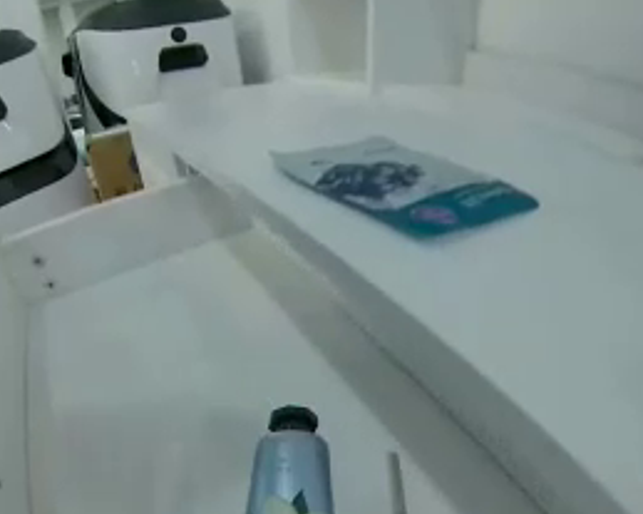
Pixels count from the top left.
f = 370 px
The distance between the lens and the small blue makeup tube at (289, 497) is 9.5 cm.
From the viewpoint of this photo, the spot at pixel (321, 100) is 54.9 cm away.
The spot at pixel (31, 346) sits 29.7 cm from the camera.
